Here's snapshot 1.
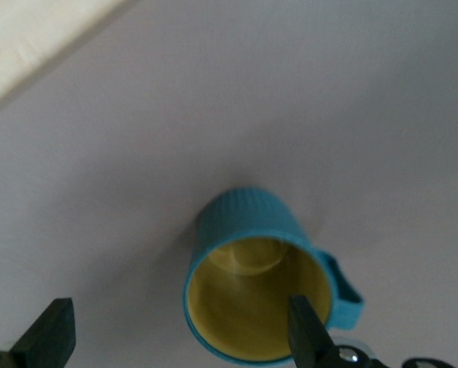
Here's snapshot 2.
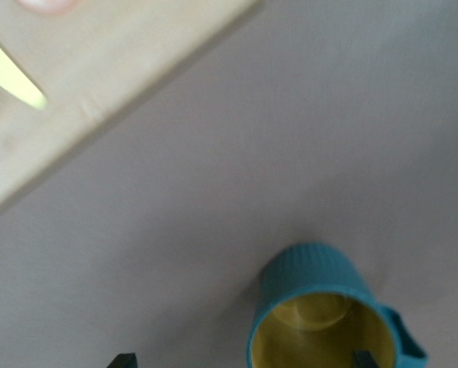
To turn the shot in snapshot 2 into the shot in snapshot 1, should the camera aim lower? Yes.
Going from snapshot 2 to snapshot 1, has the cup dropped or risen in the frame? Risen.
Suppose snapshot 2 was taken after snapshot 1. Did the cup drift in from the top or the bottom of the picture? The top.
